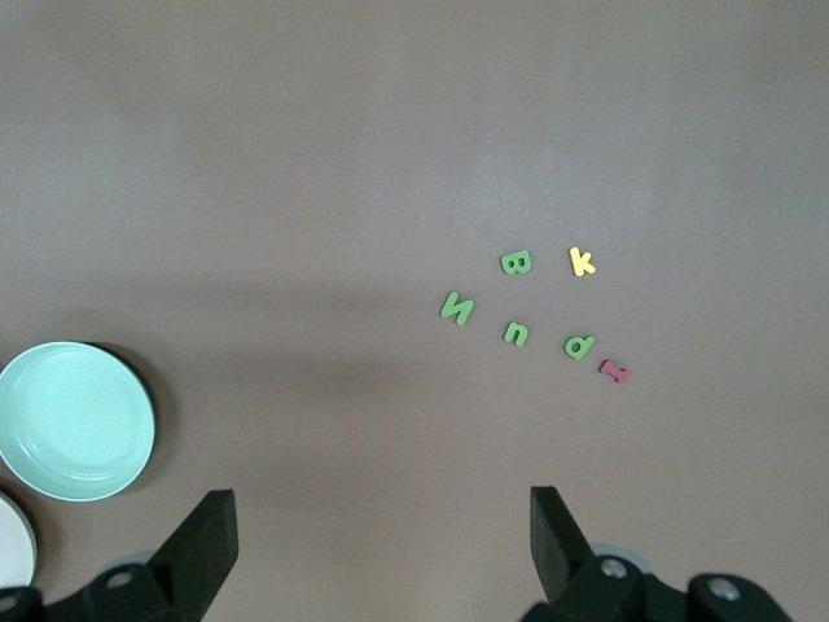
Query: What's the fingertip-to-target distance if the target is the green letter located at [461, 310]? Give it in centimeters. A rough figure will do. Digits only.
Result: 43
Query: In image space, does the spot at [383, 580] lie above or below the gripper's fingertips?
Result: below
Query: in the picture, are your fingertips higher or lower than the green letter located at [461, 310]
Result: lower
